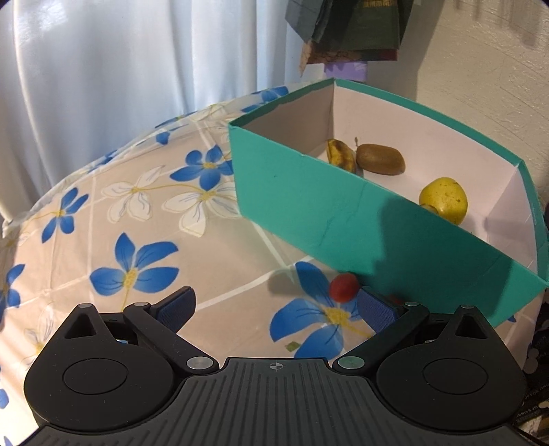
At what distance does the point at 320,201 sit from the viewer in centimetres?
19.3

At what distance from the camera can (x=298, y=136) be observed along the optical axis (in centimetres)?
31.5

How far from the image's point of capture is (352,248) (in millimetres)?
204

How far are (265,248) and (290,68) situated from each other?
0.546 meters

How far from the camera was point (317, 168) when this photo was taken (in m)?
0.173

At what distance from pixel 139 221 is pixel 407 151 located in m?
0.366

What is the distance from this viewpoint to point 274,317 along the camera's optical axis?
20.9cm

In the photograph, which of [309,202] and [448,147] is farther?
[448,147]

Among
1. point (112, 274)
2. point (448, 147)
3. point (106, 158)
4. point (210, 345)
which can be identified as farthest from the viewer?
point (106, 158)

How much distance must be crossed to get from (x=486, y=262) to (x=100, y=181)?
1.582 ft

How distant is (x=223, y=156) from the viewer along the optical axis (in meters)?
0.364

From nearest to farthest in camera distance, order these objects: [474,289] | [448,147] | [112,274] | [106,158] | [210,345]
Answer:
[474,289] < [210,345] < [112,274] < [448,147] < [106,158]

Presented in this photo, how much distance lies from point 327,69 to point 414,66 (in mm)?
228

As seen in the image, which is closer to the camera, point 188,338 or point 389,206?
point 389,206

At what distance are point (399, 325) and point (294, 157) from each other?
0.136m

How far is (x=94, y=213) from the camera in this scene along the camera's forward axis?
0.295m

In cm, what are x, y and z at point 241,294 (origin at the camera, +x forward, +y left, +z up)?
(22.3, 3.0, -6.0)

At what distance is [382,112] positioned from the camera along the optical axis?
304 mm

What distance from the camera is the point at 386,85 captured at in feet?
1.763

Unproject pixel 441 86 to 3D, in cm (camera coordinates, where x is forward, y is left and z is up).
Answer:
(42.1, -37.1, 31.4)

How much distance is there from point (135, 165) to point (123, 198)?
77mm

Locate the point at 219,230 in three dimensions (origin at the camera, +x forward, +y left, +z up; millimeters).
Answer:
(272, 60, -3)
